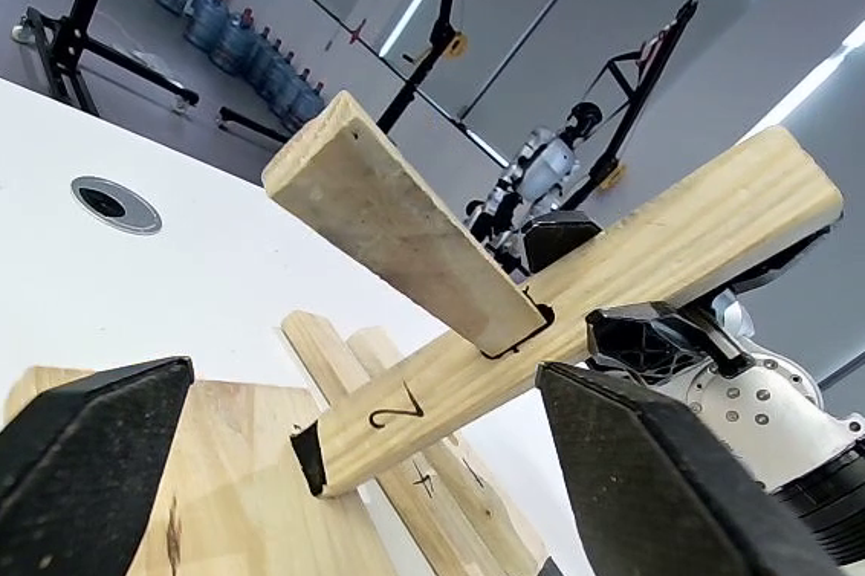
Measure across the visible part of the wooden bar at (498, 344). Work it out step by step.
Real size ~ 21.7 cm
Edges: (298, 457), (815, 167)
Apparent size = sqrt((815 - 298)**2 + (457 - 167)**2) = 593 px
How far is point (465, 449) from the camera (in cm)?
35.2
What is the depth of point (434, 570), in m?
0.26
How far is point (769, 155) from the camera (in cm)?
13.9
